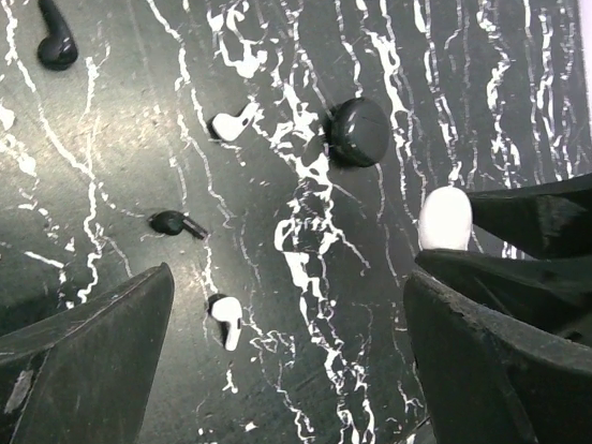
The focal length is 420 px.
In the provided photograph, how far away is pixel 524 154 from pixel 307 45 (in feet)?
1.024

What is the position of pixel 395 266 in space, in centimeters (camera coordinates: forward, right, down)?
(34.3, 8.1, 3.6)

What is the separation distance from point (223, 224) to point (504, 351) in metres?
0.188

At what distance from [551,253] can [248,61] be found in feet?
0.751

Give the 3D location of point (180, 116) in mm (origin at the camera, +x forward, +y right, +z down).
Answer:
(233, -64, -59)

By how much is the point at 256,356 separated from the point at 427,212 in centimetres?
14.0

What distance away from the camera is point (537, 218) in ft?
0.859

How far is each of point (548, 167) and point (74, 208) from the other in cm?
51.4

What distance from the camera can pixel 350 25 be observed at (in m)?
0.308

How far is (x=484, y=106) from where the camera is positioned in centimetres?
41.8

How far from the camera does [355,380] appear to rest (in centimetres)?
31.9

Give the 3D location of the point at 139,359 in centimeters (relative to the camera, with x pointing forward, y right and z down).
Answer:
(12.6, -4.7, 4.2)

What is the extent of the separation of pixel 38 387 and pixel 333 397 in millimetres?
262

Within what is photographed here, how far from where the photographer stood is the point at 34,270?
0.193m

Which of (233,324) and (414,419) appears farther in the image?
(414,419)

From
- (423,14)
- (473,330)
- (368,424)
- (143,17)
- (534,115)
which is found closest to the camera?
(473,330)

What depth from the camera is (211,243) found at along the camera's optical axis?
246mm

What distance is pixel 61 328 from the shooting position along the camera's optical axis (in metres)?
0.090

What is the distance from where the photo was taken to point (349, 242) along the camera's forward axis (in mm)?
312

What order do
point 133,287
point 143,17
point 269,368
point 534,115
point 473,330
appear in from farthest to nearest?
point 534,115 → point 269,368 → point 143,17 → point 133,287 → point 473,330

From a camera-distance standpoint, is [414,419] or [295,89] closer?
[295,89]

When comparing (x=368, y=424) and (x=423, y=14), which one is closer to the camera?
(x=368, y=424)

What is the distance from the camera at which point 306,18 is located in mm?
284
